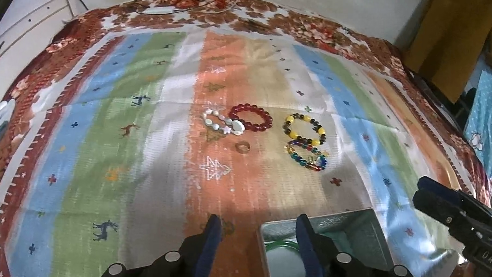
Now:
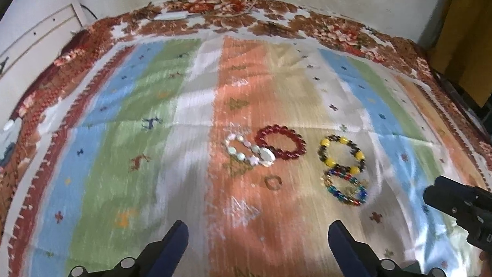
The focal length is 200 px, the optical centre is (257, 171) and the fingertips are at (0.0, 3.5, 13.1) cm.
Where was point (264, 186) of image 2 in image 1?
[235, 150]
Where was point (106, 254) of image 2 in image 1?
[96, 203]
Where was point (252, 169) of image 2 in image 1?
[225, 136]
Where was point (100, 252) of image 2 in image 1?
[91, 202]
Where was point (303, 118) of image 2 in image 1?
[272, 99]
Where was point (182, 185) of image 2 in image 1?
[166, 147]
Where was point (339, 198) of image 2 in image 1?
[301, 163]
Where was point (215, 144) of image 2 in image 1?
[194, 116]
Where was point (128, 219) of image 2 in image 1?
[118, 174]
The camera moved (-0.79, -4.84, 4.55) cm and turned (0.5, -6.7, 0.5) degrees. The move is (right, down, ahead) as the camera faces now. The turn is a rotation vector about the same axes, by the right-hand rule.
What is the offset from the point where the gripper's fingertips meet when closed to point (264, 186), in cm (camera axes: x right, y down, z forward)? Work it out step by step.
In image 1: (235, 150)
Lens distortion: small
Corrected for the turn = (235, 150) rotated by (-0.5, 6.7, -0.5) degrees = (258, 152)
Parallax in y = 152 − 186 = -34 px
Pixels from centre = 152 − 171 = -19 px
Depth = (focal length × move down − pixels from centre × move ahead) / parallax = (200 × (-4.84) − (-19) × 4.55) / (-34) = (-968 − (-86.45)) / (-34) = -881.55 / (-34) = 25.9 cm
Right of the camera = (x − centre x) × depth / focal length = (264 − 257) × 25.9 / 200 = 0.9 cm
Down from the camera = (y − centre y) × depth / focal length = (186 − 171) × 25.9 / 200 = 1.9 cm
From the fingertips = (right, down, depth) − fingertips = (0.9, 1.9, 25.9) − (0.0, 3.5, 13.1) = (0.9, -1.6, 12.8) cm
Between the fingers? no
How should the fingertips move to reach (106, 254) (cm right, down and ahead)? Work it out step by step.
In image 1: (96, 203)
Lens distortion: too large to triangulate
Depth by eye ≈ 16.5 cm
Right of the camera ≈ -17.4 cm
Down from the camera ≈ 9.5 cm
From the fingertips = (right, down, depth) − fingertips = (-17.4, 9.5, 16.5) − (0.0, 3.5, 13.1) = (-17.4, 6.0, 3.4) cm
Between the fingers? no
